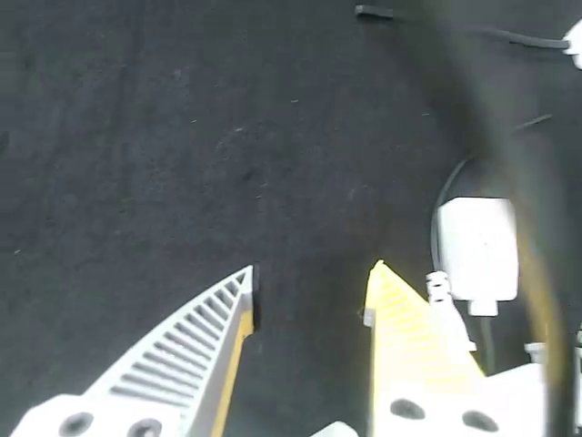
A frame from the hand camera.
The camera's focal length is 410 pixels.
> Can you estimate how wide the white socket actually is?
3.6 centimeters
> how long is the thing, the white socket
5.6 centimeters
> distance camera the white socket
19.4 centimeters
